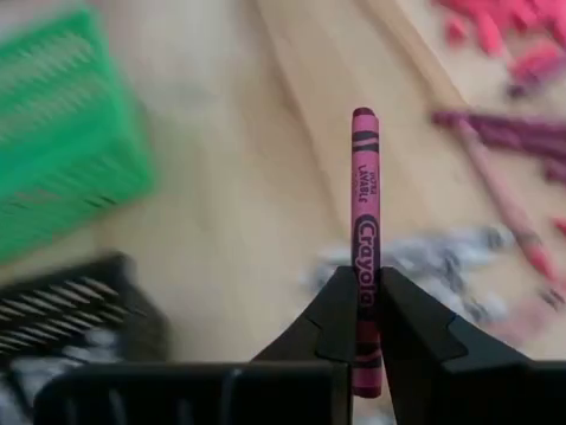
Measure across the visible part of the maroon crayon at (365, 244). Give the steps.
Actual size ≈ 7.9 cm
Edge pixels: (365, 108), (367, 398)
Size in the image = sqrt((367 - 365)^2 + (398 - 108)^2) = 290 px
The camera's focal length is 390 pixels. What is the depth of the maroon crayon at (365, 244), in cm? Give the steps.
Depth = focal length * actual size / size in the image = 390 * 7.9 / 290 = 10.6 cm
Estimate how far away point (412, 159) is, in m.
0.21
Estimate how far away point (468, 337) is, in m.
0.07
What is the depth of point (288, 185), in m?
0.21
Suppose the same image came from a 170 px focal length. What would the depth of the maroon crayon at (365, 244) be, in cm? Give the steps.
Depth = focal length * actual size / size in the image = 170 * 7.9 / 290 = 4.6 cm
